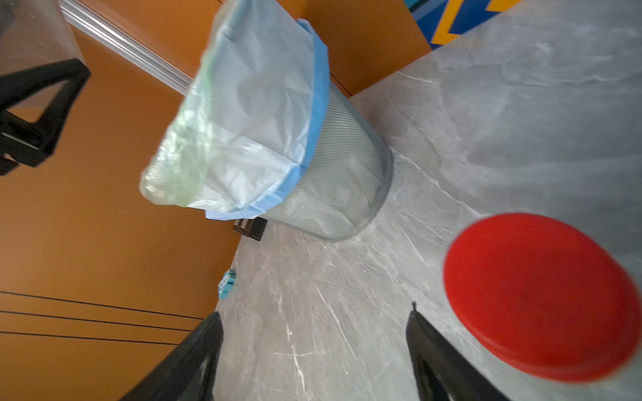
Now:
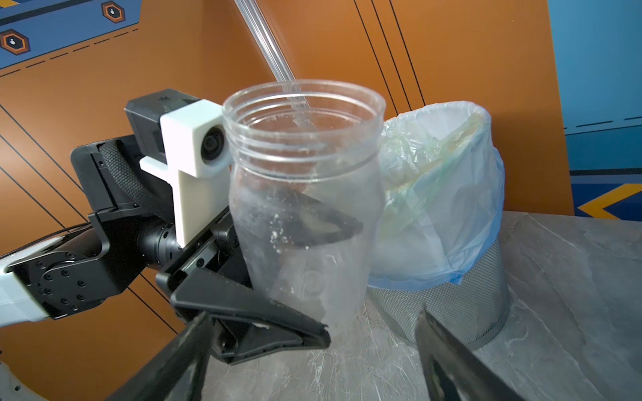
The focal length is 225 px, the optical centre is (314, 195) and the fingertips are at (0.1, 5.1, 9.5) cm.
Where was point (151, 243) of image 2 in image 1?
out of view
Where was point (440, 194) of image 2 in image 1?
[221, 100]
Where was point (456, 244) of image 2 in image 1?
[285, 140]
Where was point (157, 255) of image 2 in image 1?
out of view
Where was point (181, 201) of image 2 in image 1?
out of view
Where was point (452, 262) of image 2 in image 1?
[295, 157]
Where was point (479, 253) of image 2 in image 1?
[309, 137]
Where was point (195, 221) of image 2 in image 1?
out of view
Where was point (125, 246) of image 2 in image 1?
out of view
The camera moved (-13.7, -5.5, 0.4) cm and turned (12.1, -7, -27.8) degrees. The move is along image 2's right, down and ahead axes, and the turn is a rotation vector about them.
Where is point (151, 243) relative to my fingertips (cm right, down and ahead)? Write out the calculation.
Same point in image 1: out of view, so can't triangulate
Depth ≈ 18.9 cm
Right of the camera ≈ -13.6 cm
Down from the camera ≈ 3.7 cm
Offset = (right, down, depth) - fingertips = (-13.6, 3.7, 18.9) - (0.1, 5.1, 9.5) = (-13.7, -1.4, 9.4) cm
Between the fingers? no
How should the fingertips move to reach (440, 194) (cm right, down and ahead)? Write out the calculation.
Same point in image 1: (221, 100)
Lens distortion: small
With the camera's turn undone = (221, 100) rotated by (-12.1, 7, 27.8) degrees = (295, 130)
Disparity in x = 295 - 440 = -145 px
Pixels from centre = 295 - 314 = -19 px
Depth = (focal length × move right - pixels from centre × move ahead) / disparity = (225 × (-13.7) - (-19) × 0.4) / (-145) = (-3082.5 - (-7.6)) / (-145) = -3074.9 / (-145) = 21.2 cm
Right of the camera = (x - centre x) × depth / focal length = (440 - 314) × 21.2 / 225 = 11.9 cm
Down from the camera = (y - centre y) × depth / focal length = (194 - 195) × 21.2 / 225 = -0.1 cm
Offset = (right, down, depth) - fingertips = (11.9, -0.1, 21.2) - (0.1, 5.1, 9.5) = (11.8, -5.2, 11.7) cm
Between the fingers? no
